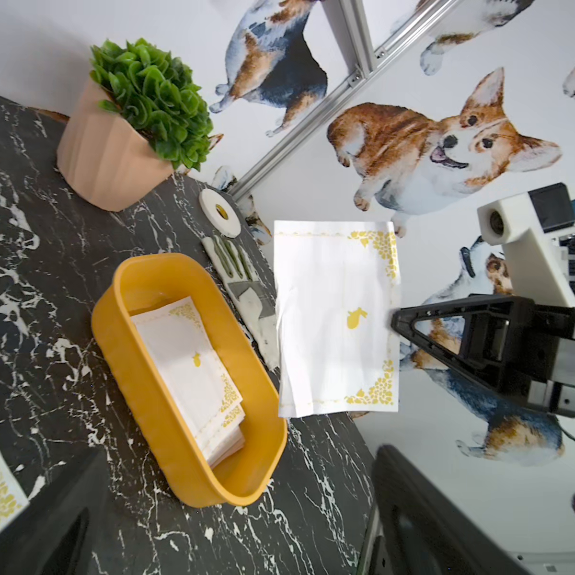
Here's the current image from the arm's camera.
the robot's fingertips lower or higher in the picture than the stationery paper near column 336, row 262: lower
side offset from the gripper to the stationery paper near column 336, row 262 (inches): right: 2.8
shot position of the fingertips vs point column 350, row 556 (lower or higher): higher
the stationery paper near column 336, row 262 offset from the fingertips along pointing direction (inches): 6.2
